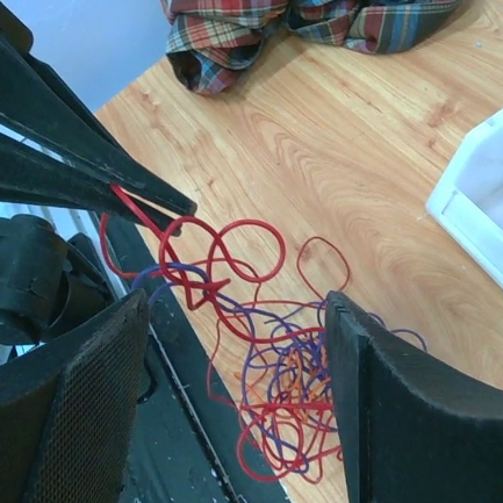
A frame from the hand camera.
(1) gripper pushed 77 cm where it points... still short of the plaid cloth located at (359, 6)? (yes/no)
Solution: no
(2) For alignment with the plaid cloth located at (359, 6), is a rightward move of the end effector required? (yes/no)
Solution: yes
